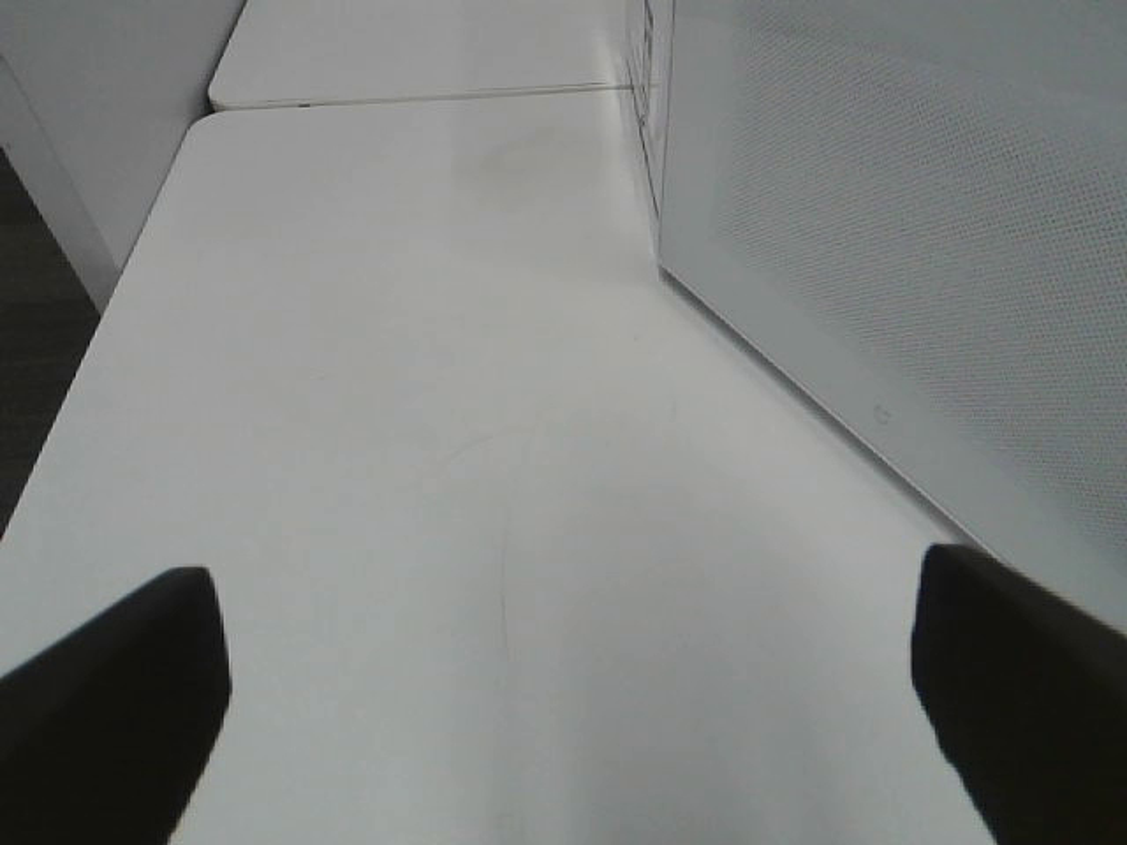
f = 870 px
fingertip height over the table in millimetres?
253
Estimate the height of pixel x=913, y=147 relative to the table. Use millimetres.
172
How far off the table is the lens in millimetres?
364
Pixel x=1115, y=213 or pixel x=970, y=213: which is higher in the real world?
pixel x=1115, y=213
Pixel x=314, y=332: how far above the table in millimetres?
0
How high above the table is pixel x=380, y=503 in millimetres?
0
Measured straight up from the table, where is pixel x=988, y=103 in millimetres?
201
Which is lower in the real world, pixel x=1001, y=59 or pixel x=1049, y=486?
pixel x=1049, y=486
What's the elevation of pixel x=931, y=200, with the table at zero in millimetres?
156
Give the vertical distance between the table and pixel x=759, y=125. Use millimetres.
142
